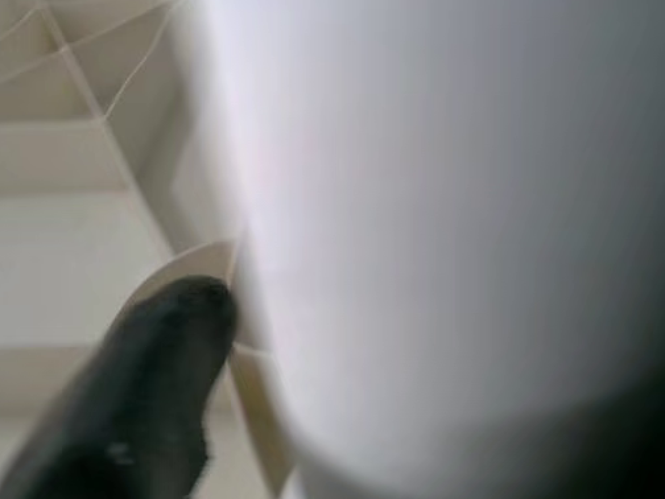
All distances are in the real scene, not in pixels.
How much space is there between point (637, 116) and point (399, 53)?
0.073 ft

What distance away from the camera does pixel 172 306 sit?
7.5 cm

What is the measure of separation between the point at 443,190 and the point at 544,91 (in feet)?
0.04

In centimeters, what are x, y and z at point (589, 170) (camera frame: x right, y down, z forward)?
(2.3, -0.7, 4.9)

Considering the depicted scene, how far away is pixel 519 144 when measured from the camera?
4.8 cm

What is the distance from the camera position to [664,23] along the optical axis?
4.5 centimetres

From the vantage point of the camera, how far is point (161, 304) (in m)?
0.08

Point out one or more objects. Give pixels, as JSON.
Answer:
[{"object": "tabletop", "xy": [38, 95]}]

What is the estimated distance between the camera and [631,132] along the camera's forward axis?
0.160 ft

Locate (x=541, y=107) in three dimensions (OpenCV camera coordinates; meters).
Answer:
(0.018, -0.012, 0.047)

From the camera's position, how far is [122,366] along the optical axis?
0.07 m

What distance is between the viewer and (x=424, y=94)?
0.155 ft

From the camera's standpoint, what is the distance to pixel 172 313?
0.243 ft

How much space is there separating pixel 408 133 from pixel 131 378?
4.3cm
